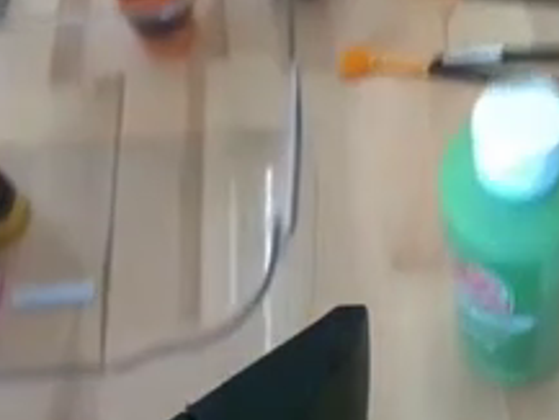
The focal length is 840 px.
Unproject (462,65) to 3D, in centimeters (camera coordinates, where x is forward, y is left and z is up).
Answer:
(43.3, -9.7, 7.7)

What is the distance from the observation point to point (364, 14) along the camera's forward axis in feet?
1.534

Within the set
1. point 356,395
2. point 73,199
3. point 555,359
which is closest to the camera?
point 356,395

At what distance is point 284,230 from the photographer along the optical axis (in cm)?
41.1

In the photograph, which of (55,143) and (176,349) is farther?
(55,143)

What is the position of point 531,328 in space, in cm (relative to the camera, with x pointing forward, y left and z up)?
(29.1, -9.1, -4.3)

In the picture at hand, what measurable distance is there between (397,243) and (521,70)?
0.387ft

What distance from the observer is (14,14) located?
20.62 inches

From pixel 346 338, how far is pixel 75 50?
1.414ft

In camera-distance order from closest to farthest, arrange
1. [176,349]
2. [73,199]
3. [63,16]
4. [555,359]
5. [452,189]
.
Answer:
1. [452,189]
2. [555,359]
3. [176,349]
4. [73,199]
5. [63,16]

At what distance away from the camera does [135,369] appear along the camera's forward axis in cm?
39.3

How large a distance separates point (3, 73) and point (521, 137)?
0.359 m

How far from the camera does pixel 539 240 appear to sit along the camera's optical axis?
0.236m

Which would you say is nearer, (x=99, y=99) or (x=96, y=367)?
(x=96, y=367)

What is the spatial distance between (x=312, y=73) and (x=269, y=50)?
31 millimetres

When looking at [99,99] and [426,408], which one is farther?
[99,99]

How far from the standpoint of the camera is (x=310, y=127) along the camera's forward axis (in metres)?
0.437

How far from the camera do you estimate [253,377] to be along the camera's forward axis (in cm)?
8.7

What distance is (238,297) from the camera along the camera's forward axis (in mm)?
399

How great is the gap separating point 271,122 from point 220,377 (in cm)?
13.7

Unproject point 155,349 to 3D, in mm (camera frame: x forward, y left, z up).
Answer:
(395, 53, -63)

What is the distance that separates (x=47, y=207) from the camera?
44.8cm

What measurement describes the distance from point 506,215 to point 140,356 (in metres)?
0.214
